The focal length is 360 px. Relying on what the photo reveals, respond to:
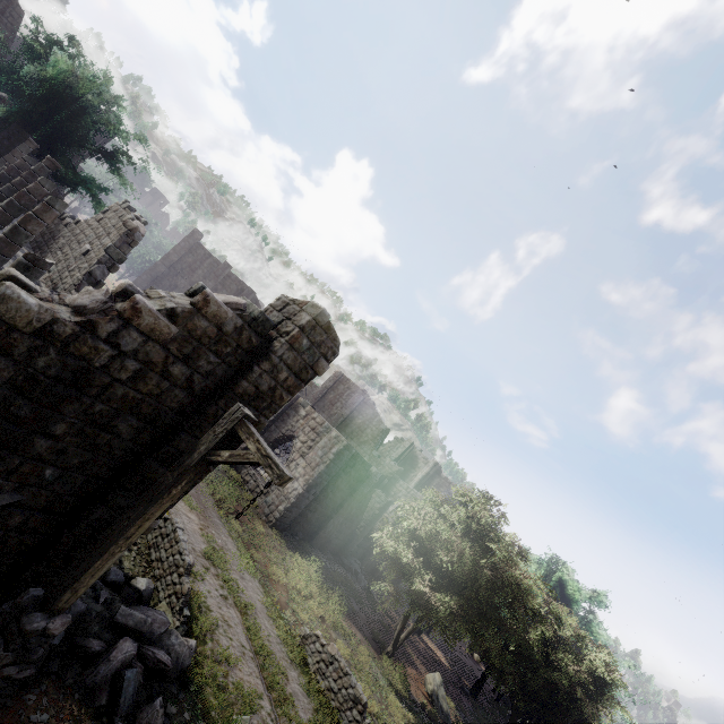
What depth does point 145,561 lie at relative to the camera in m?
9.33

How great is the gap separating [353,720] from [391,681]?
702 centimetres

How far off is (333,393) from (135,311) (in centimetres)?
4184

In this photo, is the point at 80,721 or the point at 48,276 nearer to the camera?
the point at 80,721

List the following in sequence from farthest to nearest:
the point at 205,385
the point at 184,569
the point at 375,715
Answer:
the point at 375,715, the point at 184,569, the point at 205,385

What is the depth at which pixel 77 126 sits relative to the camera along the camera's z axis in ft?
85.5

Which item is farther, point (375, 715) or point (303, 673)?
point (375, 715)

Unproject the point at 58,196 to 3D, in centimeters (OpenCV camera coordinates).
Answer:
(-2146, -1171, 2558)

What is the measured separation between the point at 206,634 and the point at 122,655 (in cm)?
291

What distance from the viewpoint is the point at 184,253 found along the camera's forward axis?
45.0 metres

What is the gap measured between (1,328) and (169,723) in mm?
7033

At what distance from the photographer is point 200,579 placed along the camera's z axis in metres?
10.2

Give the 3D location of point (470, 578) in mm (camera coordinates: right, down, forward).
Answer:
(4516, 9056, 15133)

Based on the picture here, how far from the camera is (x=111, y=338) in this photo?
17.7 feet

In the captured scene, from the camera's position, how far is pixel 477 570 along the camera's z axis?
15523mm

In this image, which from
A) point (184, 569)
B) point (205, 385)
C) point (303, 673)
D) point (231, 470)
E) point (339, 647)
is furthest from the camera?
point (231, 470)

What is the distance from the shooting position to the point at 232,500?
637 inches

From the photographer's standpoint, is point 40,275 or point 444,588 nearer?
point 40,275

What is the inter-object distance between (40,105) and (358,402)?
3629 centimetres

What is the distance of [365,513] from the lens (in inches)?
1069

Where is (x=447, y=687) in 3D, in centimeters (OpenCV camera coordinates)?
(553, 2106, 2344)

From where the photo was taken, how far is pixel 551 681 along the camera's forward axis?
1661 centimetres

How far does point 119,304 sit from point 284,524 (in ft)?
54.6
